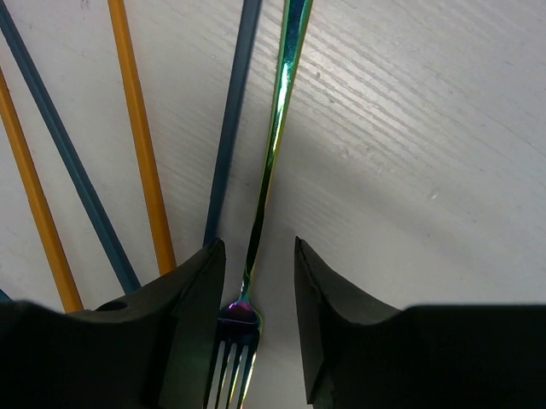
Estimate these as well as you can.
how far is the shiny rainbow fork at (x=275, y=145) from the surface at (x=500, y=311) in real life
Estimated: 12.0 centimetres.
How far into the scene is the shiny rainbow fork at (x=275, y=145), counting from the camera?
The depth is 14.5 centimetres.
depth from camera for the surface at (x=48, y=54)
The depth is 13.9 centimetres.
For this photo, is the surface at (x=500, y=311) or the surface at (x=392, y=110) closer to the camera?
The surface at (x=500, y=311) is closer.
Work out how far the surface at (x=240, y=298) is from the camera's viewpoint.
Approximately 16.4 centimetres.
Estimate the distance that separates the surface at (x=485, y=96) and the surface at (x=116, y=160).
approx 16.2 centimetres
Please estimate how far the surface at (x=240, y=298) lies from the surface at (x=48, y=54).
They're about 13.7 centimetres apart.
Give the depth of the surface at (x=39, y=160) relative to the camera.
Close to 15.1 centimetres.
